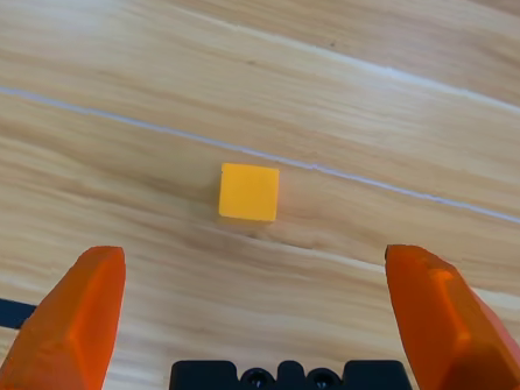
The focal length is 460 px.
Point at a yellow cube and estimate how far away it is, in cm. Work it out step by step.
Location: (250, 186)
Opposite edges: (221, 190), (277, 195)
Size in the image = sqrt((277 - 221)**2 + (195 - 190)**2) = 56 px
Actual size ~ 4.0 cm
Depth = focal length * actual size / size in the image = 460 * 4.0 / 56 = 32.9 cm
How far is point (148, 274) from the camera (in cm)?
35.0
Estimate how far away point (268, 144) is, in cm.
36.9
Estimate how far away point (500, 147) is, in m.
0.395
